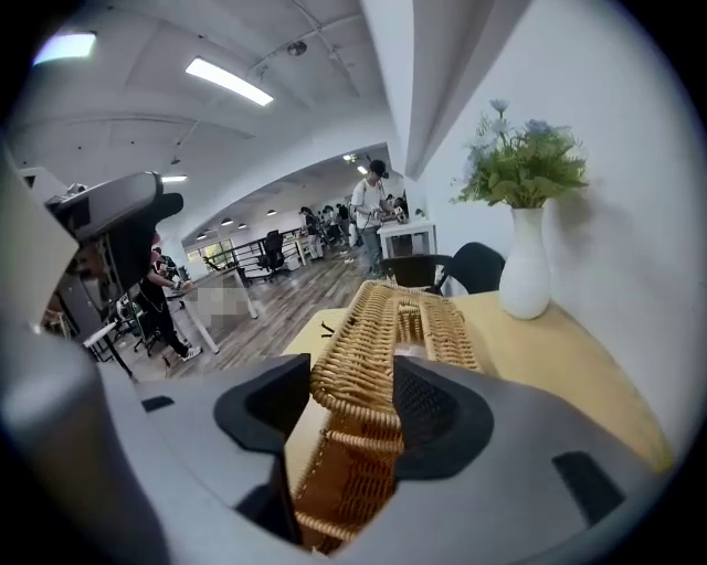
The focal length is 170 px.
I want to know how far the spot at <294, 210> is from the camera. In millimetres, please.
I'd say 4514 mm.

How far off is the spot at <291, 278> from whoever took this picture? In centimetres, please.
The camera is 343.2 cm from the spot at <291, 278>.

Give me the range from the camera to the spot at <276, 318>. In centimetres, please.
195.7 cm or so.

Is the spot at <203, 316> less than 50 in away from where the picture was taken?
no

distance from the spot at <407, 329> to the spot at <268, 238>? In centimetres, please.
About 357.4 cm, straight-line.

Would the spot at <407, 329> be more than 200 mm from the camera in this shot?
yes

